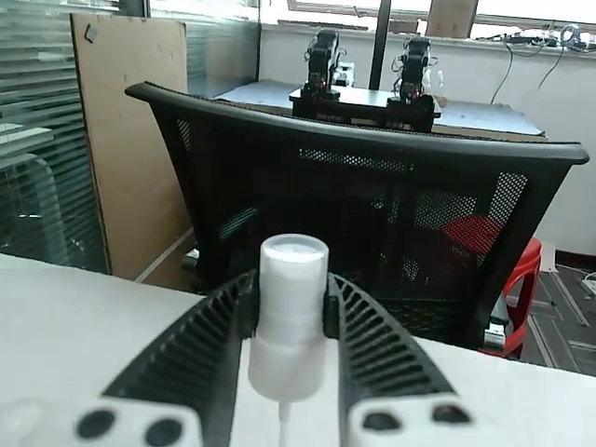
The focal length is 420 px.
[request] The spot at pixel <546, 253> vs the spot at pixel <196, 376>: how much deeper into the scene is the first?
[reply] 201.9 cm behind.
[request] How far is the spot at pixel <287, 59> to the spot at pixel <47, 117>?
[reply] About 133.8 cm, straight-line.
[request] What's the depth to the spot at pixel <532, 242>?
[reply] It's 134.3 cm away.
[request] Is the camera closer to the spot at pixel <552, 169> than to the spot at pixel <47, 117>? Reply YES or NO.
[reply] YES
